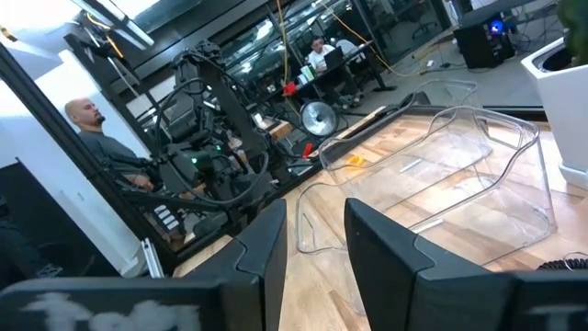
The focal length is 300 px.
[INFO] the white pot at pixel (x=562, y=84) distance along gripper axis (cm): 16.6
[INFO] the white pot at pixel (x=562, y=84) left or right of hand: right
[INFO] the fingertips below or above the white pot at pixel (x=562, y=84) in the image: below
